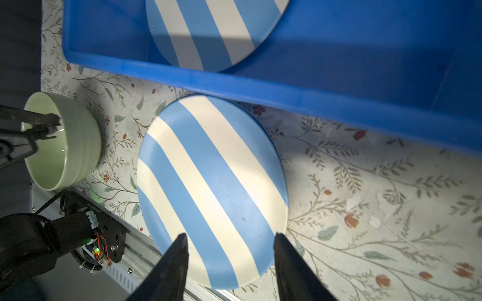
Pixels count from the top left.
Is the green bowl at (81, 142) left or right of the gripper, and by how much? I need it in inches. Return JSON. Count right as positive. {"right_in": -9.3}
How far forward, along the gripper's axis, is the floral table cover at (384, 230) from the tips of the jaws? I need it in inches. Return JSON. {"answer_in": 1.8}
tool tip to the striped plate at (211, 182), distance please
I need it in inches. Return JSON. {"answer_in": 3.9}
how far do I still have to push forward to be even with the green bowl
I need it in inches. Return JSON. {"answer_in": 7.2}
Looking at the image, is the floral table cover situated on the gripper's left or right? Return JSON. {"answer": "right"}
